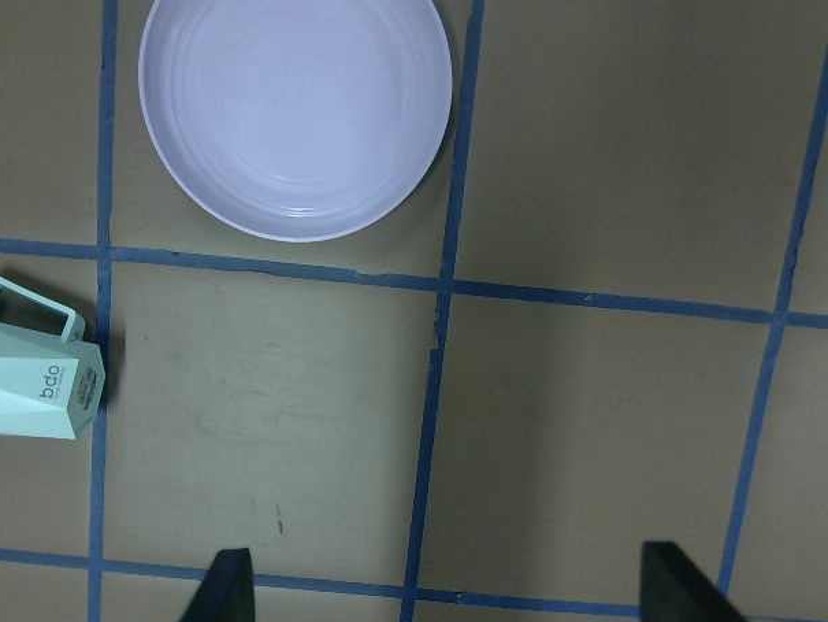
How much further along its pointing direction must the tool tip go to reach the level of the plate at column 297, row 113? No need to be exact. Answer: Something like 29 centimeters.
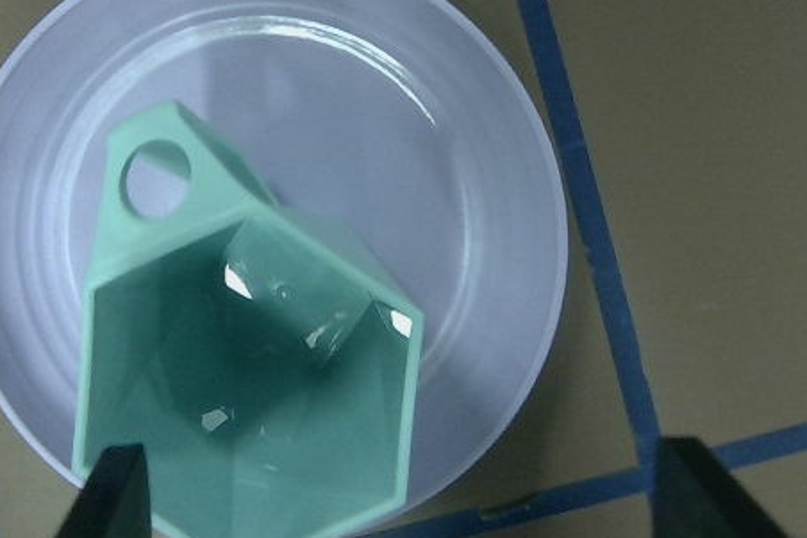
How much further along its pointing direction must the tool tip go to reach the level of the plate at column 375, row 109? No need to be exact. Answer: Something like 13 centimeters.
